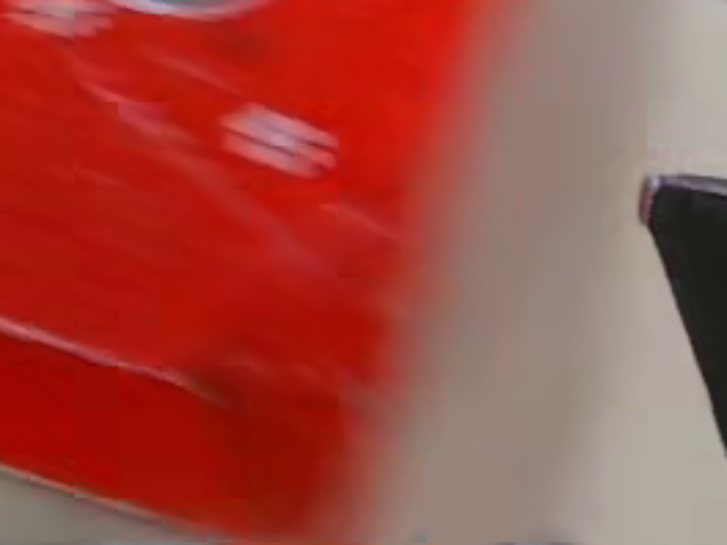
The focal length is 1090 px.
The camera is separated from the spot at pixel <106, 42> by 17.3 cm.
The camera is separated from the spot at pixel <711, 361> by 10.0 cm.
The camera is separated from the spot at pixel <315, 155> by 16.2 cm.
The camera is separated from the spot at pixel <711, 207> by 9.6 cm.
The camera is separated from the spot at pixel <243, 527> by 15.9 cm.
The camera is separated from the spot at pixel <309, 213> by 15.5 cm.
